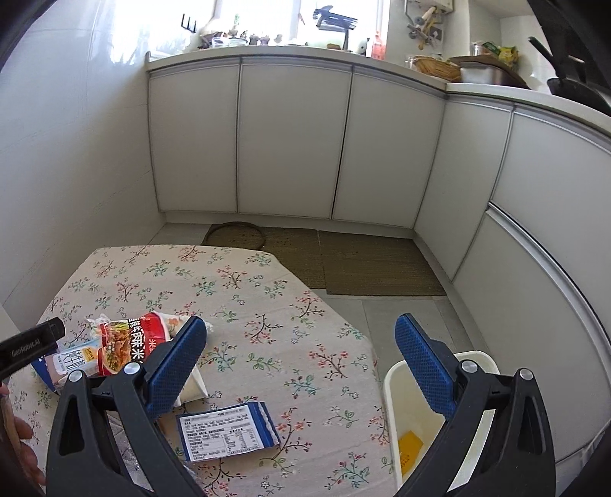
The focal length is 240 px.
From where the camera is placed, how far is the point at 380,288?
31.53 inches

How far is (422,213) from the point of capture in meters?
0.947

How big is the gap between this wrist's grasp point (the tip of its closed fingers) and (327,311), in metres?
0.260

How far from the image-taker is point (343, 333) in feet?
1.108

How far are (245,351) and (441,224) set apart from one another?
2.744ft

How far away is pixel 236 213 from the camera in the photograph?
3.274ft

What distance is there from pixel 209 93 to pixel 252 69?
183mm

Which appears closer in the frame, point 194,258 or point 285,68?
point 194,258

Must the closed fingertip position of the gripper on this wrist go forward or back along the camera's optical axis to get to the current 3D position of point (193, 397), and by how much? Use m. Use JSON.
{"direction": "forward", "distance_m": 0.074}

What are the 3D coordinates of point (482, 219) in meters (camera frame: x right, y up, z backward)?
(0.557, 0.104, -0.561)

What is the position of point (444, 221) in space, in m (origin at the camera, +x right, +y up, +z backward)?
(0.549, 0.122, -0.774)

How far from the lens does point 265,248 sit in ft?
3.061

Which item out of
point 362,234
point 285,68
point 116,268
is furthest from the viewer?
point 362,234

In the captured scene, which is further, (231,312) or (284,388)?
(231,312)

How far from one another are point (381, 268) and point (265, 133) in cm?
68.0

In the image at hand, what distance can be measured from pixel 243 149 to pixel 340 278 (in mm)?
601

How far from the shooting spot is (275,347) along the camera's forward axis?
302 mm

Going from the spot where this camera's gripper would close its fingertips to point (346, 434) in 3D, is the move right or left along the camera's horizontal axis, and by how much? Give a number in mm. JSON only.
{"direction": "right", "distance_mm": 50}

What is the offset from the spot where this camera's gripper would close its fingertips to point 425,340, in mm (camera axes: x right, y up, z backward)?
(49, 1, 48)

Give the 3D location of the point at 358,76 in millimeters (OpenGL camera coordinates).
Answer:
(206, 632, -653)

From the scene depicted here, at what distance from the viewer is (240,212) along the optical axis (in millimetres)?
985

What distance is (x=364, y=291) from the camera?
0.782m

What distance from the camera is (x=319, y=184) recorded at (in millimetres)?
912

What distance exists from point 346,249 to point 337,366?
2.405 ft

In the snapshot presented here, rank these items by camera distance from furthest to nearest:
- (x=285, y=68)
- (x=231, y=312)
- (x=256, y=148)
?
1. (x=256, y=148)
2. (x=285, y=68)
3. (x=231, y=312)

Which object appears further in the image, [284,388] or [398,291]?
[398,291]

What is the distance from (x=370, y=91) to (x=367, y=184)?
0.380 metres
